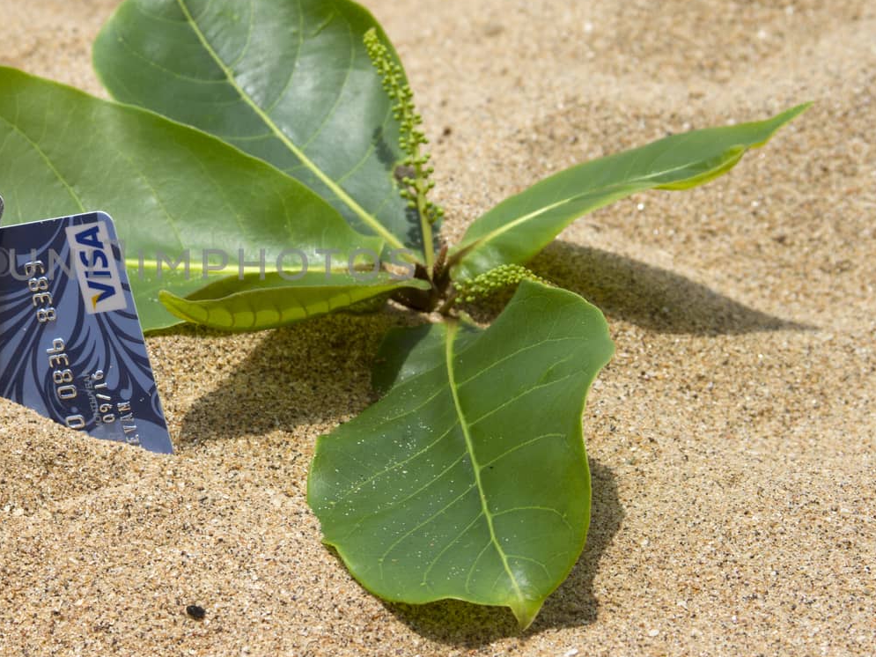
Question: In this picture, how far from the camera is the green plant? I need it in centimetres.
Answer: 46.0 cm.

Question: In three-dimensional space, how far apart are the blue visa card at pixel (65, 333) and the green plant at pixel (262, 191)? I need it in centimetres.
Answer: 6.0 cm.

Question: I'm wondering how far point (156, 151) is from point (658, 73). I need it in centimetres.
Answer: 20.6 cm.

Question: Please tell me the depth of the blue visa card at pixel (65, 333) as seen from the camera. I need it in centimetres.
Answer: 44.6 cm.

